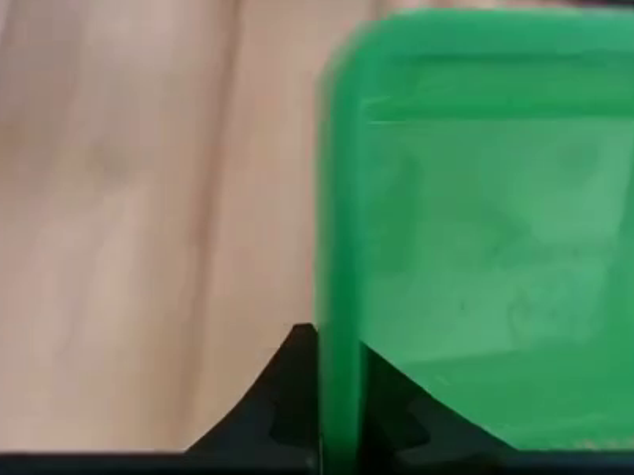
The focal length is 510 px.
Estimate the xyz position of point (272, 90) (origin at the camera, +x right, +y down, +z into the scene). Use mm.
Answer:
(-28, -91, 318)

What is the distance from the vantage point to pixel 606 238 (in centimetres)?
18.5

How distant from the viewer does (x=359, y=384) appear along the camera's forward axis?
77 mm

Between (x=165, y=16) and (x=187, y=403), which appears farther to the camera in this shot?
(x=165, y=16)

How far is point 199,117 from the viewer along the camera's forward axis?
0.299m

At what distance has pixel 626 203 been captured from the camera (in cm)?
18.4

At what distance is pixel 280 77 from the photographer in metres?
0.321

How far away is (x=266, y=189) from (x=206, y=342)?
0.096 metres

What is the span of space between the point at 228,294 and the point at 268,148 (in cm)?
9.2

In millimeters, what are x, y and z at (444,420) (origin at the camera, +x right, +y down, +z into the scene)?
(16, 24, 66)

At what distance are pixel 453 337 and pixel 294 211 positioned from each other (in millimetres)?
154

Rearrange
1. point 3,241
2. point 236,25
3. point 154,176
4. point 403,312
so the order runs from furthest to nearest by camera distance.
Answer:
1. point 236,25
2. point 154,176
3. point 3,241
4. point 403,312

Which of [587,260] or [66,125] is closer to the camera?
[587,260]

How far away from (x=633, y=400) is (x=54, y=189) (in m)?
0.283

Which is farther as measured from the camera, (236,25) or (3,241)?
(236,25)

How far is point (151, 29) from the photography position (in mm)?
299

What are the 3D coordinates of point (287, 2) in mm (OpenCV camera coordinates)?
(-20, -152, 333)

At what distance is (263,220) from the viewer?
30.0 centimetres

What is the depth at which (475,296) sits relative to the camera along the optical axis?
0.575ft

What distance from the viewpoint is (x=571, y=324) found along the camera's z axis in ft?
0.618

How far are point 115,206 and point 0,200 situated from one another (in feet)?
0.191

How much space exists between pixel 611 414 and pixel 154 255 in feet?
0.727

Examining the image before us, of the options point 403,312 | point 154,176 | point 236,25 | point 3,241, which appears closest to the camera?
point 403,312
